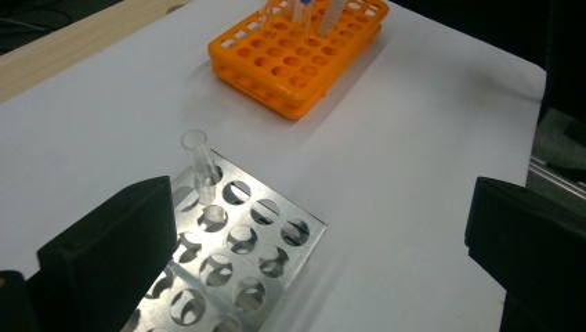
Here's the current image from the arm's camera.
Nearer to camera: the surface at <131, 168>, or the surface at <214, 190>? Reply in plain English. The surface at <214, 190>, I think.
What's the distance to the surface at <342, 177> from the camera position? Reply in plain English. Depth: 30.7cm.
Please tell me the depth of the surface at <213, 32> as seen from the camera. Reply in plain English. It's roughly 40.4cm from the lens.
Give the depth of the surface at <170, 139> relative to the camera. Reply in plain English. Its depth is about 30.4cm.
What's the distance to the surface at <358, 38> from the camera position? Reply in plain English. It's 36.2cm away.
How far is the surface at <170, 139> from the surface at <342, 177>? Reply in plain English. Looks like 17.8cm.
